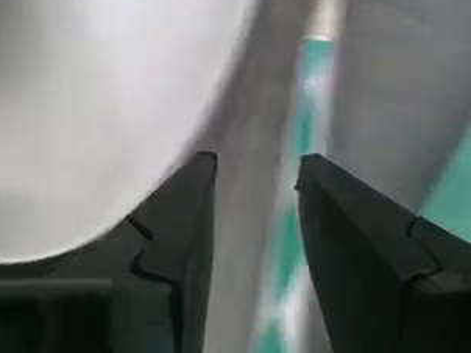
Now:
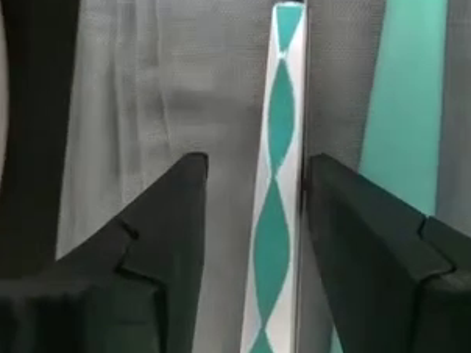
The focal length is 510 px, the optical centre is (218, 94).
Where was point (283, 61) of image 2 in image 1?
moved
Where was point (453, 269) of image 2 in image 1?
on the gripper
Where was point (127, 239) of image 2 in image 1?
on the gripper
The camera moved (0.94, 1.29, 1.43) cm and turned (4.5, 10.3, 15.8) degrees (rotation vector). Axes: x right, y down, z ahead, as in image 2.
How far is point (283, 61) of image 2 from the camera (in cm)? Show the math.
Match in image 1: it moved, so can't triangulate
Depth ~ 10.5 cm
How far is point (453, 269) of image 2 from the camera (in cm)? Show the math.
Match in image 1: it moves with the camera, so can't triangulate
Depth ~ 5.9 cm
